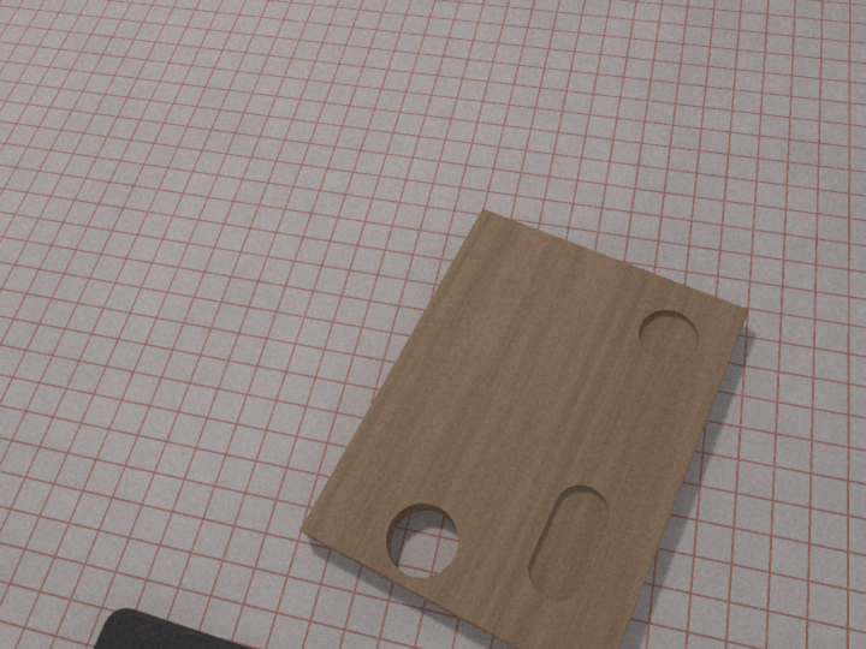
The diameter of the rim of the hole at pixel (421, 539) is 35mm.
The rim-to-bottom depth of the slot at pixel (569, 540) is 5mm.
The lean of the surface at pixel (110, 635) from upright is 89 deg.
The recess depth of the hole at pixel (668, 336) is 5mm.
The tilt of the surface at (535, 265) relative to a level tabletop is 0 deg.
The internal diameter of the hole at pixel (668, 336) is 30mm.
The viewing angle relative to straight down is 26 deg.
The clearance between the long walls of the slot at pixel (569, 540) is 26mm.
